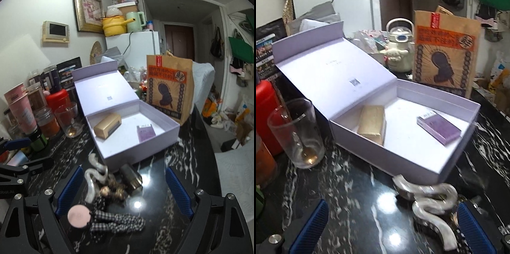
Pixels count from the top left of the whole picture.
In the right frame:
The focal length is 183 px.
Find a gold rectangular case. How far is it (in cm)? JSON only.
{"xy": [372, 125], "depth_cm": 33.5}
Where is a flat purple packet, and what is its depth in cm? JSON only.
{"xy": [439, 125], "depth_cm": 36.3}
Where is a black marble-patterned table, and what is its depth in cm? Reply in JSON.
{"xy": [344, 247], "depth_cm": 22.0}
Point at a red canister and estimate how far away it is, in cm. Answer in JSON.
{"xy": [256, 116], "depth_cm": 27.2}
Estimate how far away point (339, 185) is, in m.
0.295
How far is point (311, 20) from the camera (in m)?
0.487
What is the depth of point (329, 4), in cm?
46.7
